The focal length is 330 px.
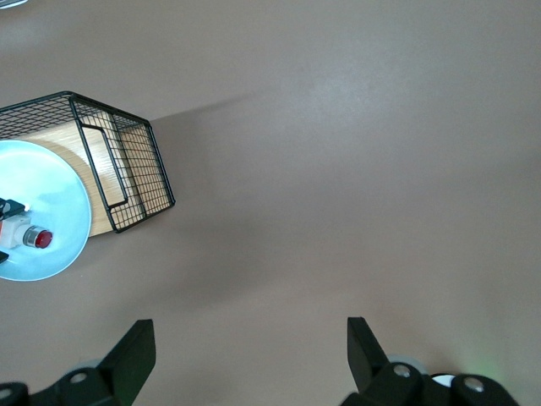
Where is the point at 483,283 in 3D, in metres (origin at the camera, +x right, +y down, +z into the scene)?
(0.416, 0.156, 0.638)

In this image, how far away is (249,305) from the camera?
634 millimetres

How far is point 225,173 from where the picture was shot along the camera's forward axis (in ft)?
1.958

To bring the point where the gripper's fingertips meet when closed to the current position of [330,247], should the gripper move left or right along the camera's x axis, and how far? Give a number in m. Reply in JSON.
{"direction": "right", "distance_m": 0.121}

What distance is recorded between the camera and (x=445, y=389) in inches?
3.98

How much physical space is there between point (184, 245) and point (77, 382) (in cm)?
52.5

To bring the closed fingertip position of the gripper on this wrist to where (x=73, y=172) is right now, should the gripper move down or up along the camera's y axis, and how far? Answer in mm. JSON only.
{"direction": "up", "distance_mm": 100}

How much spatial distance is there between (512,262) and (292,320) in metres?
0.444

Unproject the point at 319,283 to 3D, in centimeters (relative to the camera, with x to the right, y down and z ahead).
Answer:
(9.1, 15.3, 63.0)

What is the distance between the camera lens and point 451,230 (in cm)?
62.1

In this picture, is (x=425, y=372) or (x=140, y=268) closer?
(x=140, y=268)

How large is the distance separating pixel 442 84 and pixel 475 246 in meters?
0.313

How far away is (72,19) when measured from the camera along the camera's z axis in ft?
1.819

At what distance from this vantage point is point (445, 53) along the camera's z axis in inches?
22.65

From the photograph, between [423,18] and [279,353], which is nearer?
[423,18]

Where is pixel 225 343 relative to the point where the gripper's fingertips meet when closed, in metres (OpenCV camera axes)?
(-0.083, 0.216, 0.480)

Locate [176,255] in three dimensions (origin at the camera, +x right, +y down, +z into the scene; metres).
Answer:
(-0.182, 0.097, 0.617)

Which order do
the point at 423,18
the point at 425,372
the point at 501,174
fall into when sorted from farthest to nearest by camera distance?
the point at 425,372 → the point at 501,174 → the point at 423,18

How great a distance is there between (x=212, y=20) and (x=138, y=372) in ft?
1.896

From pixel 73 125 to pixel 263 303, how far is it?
1.428 feet

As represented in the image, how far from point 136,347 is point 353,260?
54.1cm

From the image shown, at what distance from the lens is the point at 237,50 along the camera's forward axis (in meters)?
0.567

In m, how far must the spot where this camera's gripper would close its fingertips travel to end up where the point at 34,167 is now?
0.402

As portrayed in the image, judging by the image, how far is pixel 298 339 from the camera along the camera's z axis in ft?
2.122

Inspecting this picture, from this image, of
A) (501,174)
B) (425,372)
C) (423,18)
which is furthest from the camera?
(425,372)

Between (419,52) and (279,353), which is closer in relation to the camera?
(419,52)

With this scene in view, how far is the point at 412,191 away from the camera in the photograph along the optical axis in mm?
609
